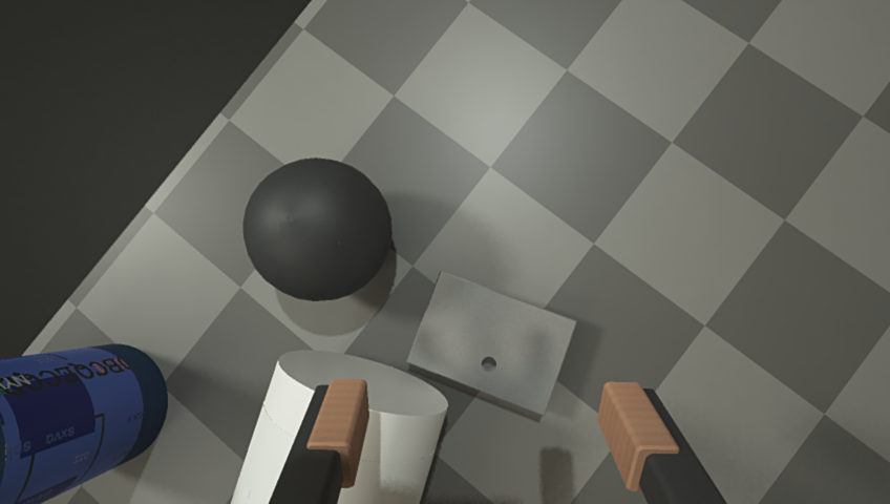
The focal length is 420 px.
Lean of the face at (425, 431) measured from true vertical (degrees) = 31
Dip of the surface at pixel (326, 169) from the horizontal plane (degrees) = 50
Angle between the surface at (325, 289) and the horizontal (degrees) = 63
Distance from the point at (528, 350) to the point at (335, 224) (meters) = 0.09
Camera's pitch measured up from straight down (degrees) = 7
